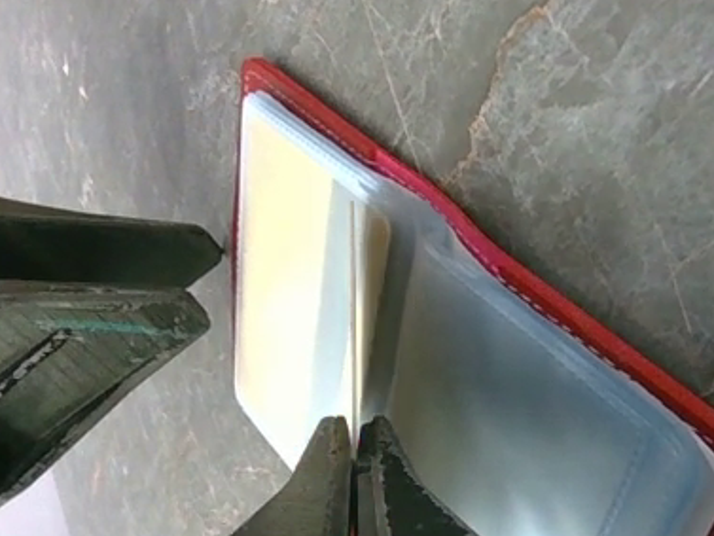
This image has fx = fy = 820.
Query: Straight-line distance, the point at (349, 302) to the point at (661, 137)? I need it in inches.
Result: 3.1 inches
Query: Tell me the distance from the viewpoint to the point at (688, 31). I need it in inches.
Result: 4.1 inches
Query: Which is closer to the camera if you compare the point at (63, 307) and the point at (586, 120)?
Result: the point at (586, 120)
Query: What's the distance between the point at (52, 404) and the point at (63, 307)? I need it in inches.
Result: 1.3 inches
